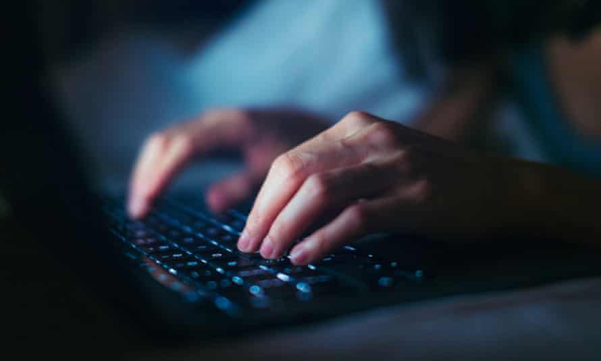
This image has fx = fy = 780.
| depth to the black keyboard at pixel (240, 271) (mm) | 390 |
